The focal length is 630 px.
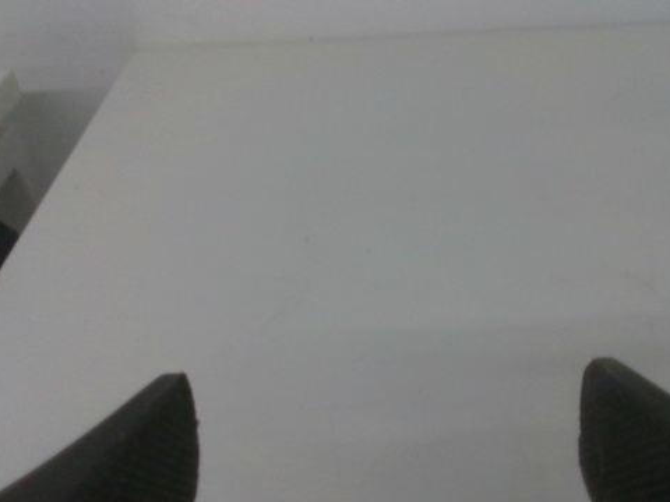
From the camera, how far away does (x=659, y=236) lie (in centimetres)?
34.6

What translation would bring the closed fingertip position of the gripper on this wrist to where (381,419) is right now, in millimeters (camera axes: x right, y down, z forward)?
(9, 42, 155)

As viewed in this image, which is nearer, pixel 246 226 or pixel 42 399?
pixel 42 399

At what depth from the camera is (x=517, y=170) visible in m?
0.416

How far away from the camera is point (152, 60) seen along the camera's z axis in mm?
637

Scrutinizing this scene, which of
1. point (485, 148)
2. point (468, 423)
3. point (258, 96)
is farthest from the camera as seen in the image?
point (258, 96)

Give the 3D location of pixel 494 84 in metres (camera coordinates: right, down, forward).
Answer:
(0.133, -0.140, 0.523)

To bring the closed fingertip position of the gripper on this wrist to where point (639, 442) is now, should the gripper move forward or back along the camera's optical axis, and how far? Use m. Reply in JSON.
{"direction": "back", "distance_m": 0.026}

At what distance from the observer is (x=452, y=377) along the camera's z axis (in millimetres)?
288

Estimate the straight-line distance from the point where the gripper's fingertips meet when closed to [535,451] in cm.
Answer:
16.0

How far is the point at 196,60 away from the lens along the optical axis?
24.55 inches

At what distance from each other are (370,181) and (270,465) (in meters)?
0.214

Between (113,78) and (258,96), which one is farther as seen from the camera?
(113,78)

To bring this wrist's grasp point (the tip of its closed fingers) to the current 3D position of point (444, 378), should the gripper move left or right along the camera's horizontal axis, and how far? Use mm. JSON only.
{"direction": "right", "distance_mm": 39}

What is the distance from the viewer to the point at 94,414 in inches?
11.41

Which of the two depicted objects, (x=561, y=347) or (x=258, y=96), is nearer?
(x=561, y=347)

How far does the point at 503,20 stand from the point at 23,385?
0.508 metres

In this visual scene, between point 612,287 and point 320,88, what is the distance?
0.318 metres

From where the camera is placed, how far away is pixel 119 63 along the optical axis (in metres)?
0.643

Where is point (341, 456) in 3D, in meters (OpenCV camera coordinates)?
(0.003, 0.084, 0.260)

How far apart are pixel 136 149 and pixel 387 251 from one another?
230mm

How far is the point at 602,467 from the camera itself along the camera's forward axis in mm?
107

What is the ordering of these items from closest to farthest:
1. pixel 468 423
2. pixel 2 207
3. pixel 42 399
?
pixel 468 423 < pixel 42 399 < pixel 2 207

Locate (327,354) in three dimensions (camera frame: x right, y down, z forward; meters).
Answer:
(-0.004, 0.050, 0.303)

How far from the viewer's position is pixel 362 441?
26.6 cm

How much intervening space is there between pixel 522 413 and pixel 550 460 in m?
0.025

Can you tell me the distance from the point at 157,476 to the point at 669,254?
315mm
